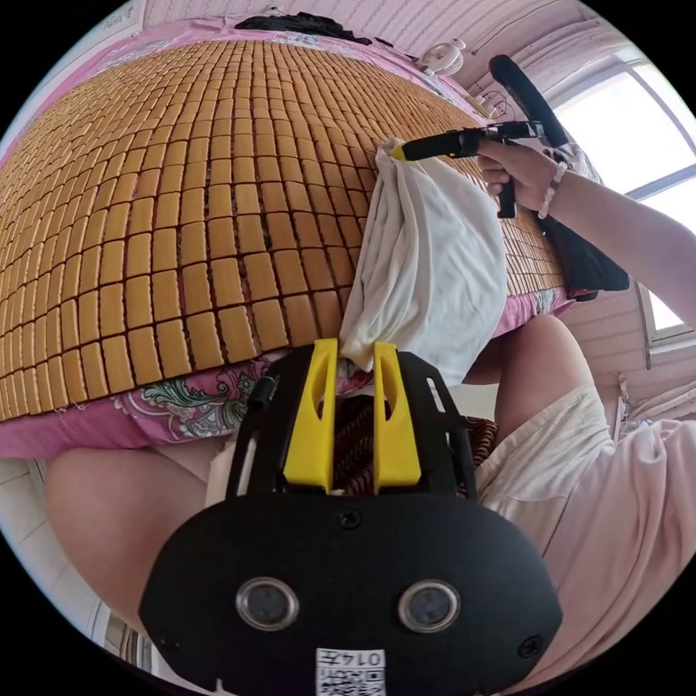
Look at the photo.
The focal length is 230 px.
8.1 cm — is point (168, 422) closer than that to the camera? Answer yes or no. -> no
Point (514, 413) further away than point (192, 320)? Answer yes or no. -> yes
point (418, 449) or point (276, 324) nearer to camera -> point (418, 449)
